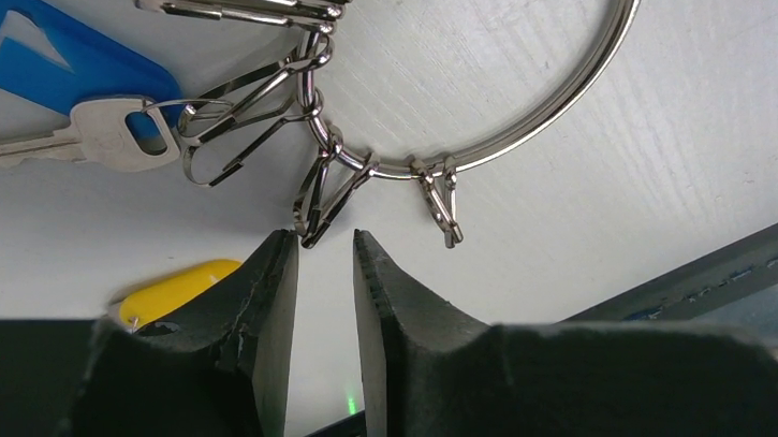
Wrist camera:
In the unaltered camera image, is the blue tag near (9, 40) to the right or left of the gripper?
left

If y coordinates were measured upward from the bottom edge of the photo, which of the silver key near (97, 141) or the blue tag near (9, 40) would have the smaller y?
the silver key

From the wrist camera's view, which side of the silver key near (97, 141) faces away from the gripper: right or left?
left

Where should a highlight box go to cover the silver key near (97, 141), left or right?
left

